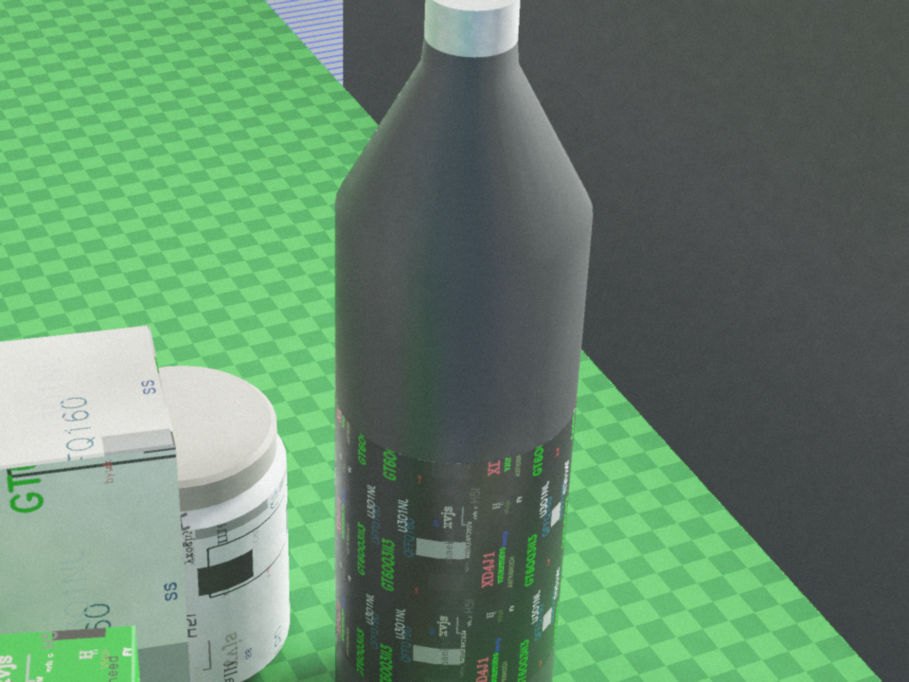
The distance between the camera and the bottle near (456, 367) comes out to 25.0 inches.
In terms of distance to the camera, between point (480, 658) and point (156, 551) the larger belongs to point (480, 658).
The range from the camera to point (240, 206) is 43.3 inches.
